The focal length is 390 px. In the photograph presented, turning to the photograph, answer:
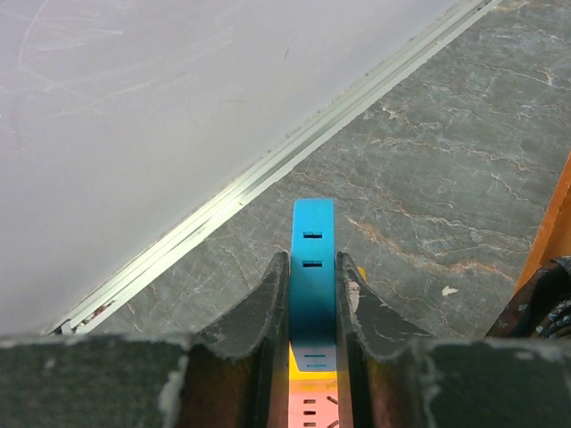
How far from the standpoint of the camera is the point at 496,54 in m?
0.350

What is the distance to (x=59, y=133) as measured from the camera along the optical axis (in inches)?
13.08

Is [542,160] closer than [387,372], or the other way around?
[387,372]

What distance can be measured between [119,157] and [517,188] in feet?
1.135

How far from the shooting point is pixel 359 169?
34.6 centimetres

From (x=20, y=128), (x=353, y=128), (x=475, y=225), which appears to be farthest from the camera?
(x=353, y=128)

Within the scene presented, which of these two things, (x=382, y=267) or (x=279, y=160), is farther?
(x=279, y=160)

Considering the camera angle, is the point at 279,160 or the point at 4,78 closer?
the point at 4,78

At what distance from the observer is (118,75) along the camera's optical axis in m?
0.326

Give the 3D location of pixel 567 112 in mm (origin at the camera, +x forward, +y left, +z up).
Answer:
(295, -231, 83)

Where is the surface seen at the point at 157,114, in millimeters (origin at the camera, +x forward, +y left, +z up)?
(365, 117, 91)

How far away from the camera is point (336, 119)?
38.7 centimetres

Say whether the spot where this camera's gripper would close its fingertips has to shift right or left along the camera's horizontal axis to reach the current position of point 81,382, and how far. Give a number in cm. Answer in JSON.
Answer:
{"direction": "left", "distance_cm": 2.8}

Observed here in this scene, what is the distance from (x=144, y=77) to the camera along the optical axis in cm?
33.7

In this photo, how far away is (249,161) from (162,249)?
0.137 meters

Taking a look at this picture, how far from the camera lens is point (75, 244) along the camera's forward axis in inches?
16.11

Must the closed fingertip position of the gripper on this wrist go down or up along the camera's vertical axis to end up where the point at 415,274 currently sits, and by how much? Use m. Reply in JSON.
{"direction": "down", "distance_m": 0.026}

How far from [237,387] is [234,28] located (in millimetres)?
357

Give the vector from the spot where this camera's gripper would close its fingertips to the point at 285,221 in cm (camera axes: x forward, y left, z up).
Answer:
(20.1, 1.1, 1.2)

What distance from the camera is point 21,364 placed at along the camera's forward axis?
0.113 ft

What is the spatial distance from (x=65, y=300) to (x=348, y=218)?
1.086 feet

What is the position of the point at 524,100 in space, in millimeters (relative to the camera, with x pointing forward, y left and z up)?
(316, -207, 99)

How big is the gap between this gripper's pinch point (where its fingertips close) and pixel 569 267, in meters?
0.120

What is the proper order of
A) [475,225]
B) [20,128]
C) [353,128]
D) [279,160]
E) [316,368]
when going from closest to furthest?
1. [316,368]
2. [475,225]
3. [20,128]
4. [353,128]
5. [279,160]

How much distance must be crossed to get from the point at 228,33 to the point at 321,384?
0.299 m

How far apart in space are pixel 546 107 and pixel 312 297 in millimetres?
297

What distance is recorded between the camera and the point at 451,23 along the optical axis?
401 mm
